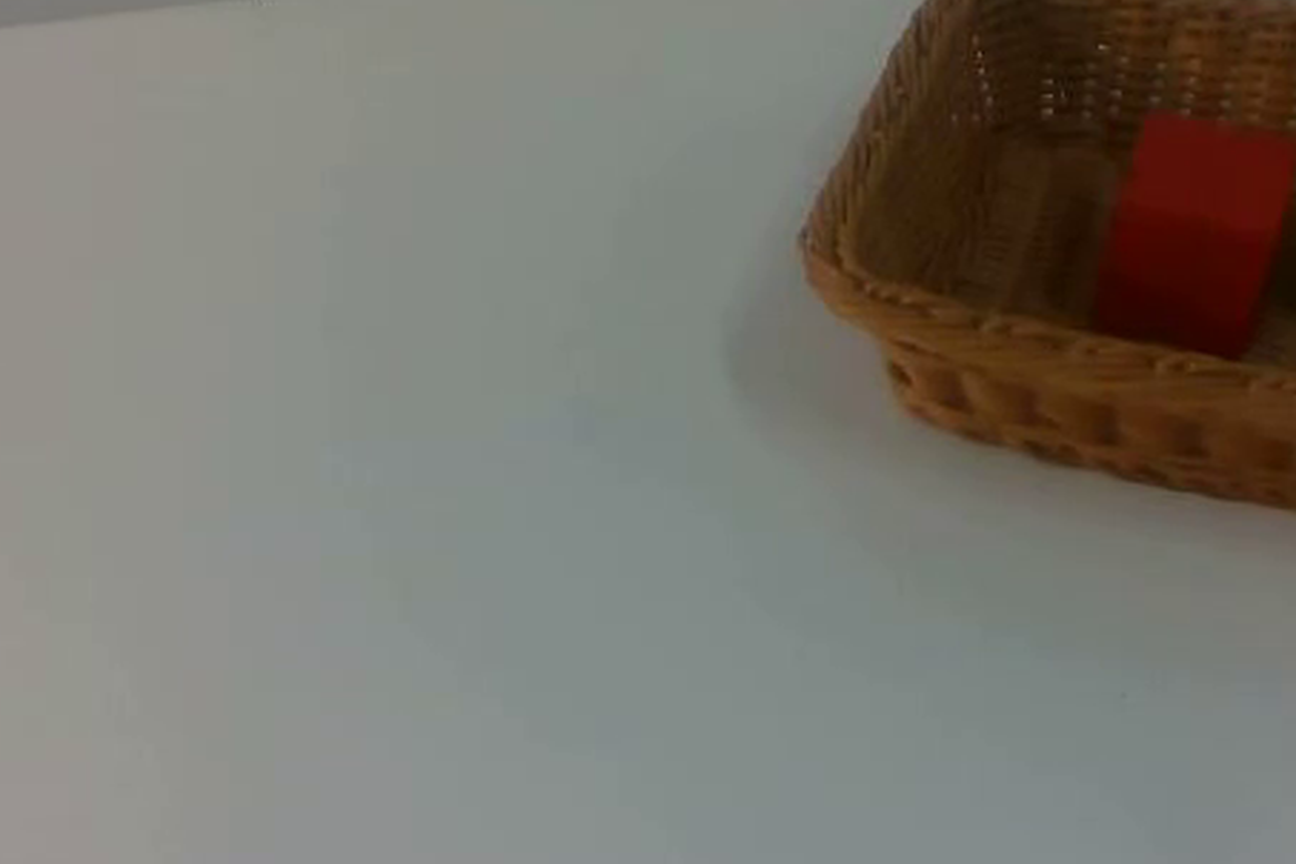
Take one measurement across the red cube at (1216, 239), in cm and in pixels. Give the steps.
True size ≈ 4.7 cm
Edges: (1116, 214), (1275, 254)
Size in the image = √((1275 − 1116)² + (254 − 214)²) = 164 px
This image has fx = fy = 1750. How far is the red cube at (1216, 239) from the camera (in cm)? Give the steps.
Depth = focal length × true size ÷ size in the image = 1750 × 4.7 ÷ 164 = 50.2 cm
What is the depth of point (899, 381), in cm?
53.6
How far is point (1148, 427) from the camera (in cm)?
50.2
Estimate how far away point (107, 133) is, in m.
0.665
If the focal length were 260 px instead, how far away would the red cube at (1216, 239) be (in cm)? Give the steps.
Depth = focal length × true size ÷ size in the image = 260 × 4.7 ÷ 164 = 7.5 cm
